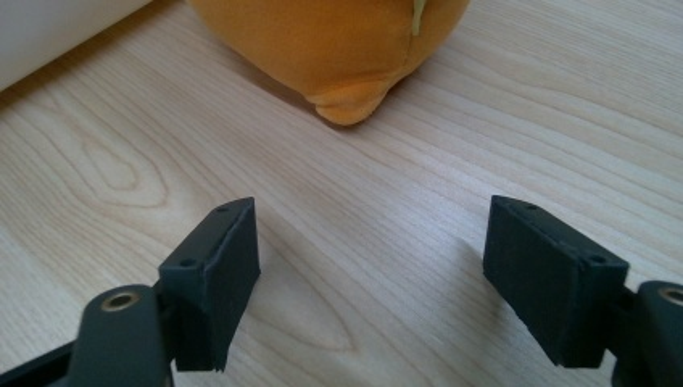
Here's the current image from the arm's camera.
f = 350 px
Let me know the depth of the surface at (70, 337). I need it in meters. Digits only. 0.097
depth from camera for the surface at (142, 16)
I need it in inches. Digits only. 6.5
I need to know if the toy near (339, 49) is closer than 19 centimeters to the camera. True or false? True
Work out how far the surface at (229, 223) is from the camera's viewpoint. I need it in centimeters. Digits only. 7.6
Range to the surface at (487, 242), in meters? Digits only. 0.100
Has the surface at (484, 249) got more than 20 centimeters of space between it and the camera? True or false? False
